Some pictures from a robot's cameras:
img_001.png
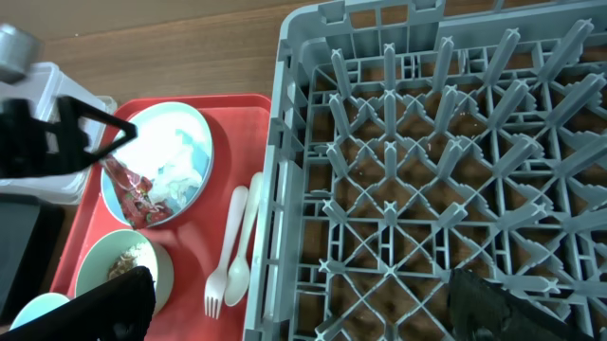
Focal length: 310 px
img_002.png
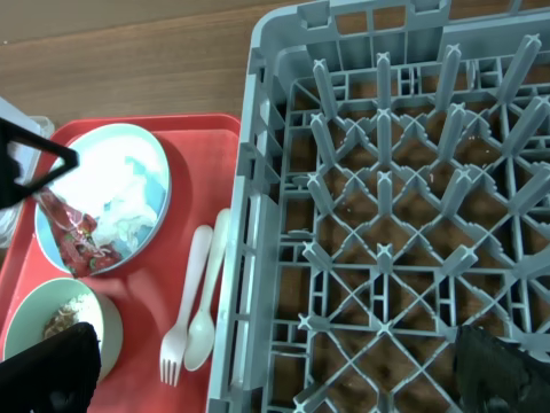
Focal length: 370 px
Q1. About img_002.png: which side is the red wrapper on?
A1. left

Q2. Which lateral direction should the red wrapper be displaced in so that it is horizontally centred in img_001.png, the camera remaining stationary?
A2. right

